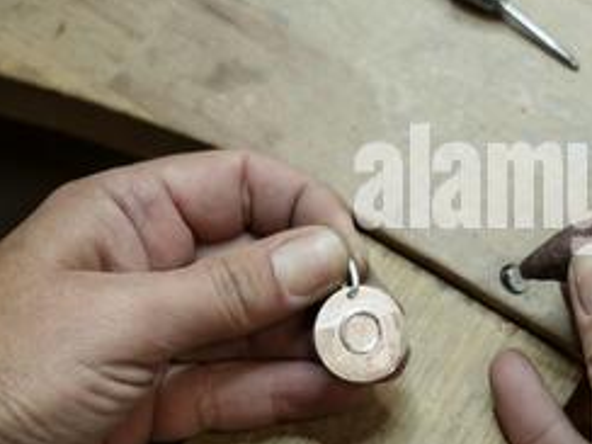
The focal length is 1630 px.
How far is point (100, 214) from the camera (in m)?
0.444
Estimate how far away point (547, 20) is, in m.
0.484
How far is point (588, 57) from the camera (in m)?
0.479
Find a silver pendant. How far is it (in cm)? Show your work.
Pixel: (362, 333)
Edges: (350, 263), (372, 384)
Span in the image = sqrt((372 - 350)^2 + (384 - 263)^2) = 123 px
Real span: about 3.2 cm
Depth = focal length * real span / span in the image = 1630 * 3.2 / 123 = 42.4 cm
